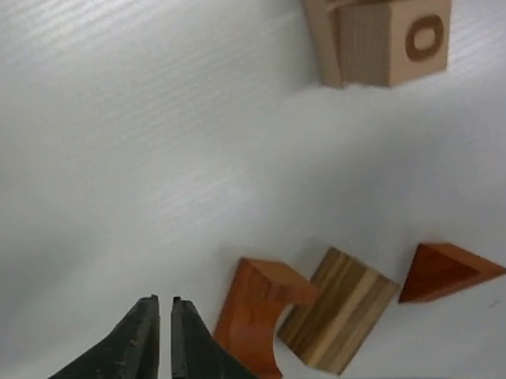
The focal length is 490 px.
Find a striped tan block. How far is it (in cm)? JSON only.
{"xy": [325, 332], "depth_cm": 25.1}
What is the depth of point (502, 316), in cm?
35.7
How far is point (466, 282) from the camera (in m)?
0.275
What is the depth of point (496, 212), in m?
0.308
